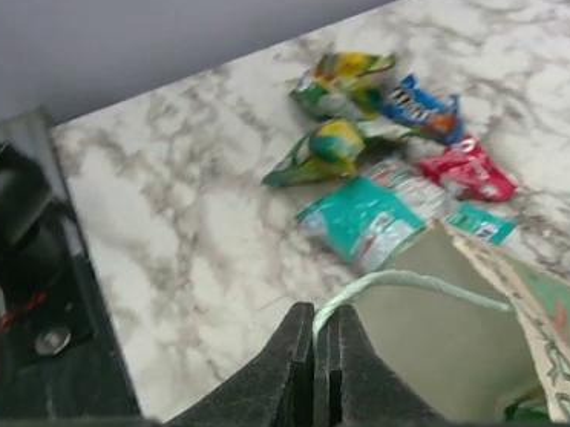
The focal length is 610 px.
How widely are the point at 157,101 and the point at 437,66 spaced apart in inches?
14.18

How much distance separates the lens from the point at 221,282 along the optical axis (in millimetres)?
580

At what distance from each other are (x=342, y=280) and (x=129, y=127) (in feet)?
1.192

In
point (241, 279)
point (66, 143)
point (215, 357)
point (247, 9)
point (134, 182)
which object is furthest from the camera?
point (247, 9)

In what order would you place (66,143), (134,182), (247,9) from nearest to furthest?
(134,182) → (66,143) → (247,9)

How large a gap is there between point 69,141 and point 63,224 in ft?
0.490

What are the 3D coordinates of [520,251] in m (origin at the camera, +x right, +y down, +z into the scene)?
(0.220, 0.036, 0.543)

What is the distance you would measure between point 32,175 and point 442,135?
40.1cm

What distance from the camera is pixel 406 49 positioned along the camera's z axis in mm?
790

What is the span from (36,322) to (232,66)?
0.417 metres

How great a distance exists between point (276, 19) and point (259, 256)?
0.408 metres

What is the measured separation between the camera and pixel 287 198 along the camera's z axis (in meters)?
0.640

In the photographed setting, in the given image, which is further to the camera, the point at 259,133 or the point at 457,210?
the point at 259,133

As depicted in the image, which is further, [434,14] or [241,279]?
[434,14]

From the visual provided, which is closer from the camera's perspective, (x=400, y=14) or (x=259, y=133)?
(x=259, y=133)

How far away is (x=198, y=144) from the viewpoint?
2.376 ft

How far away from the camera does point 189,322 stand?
0.555 m

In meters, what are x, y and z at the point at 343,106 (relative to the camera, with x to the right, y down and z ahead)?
(0.065, -0.116, 0.658)

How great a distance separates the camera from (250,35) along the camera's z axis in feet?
2.815

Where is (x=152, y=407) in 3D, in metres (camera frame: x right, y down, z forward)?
(-0.108, 0.161, 0.503)

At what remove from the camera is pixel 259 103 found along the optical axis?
759 millimetres

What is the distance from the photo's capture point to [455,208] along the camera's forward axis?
1.815 feet

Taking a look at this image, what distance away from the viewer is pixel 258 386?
9.1 cm
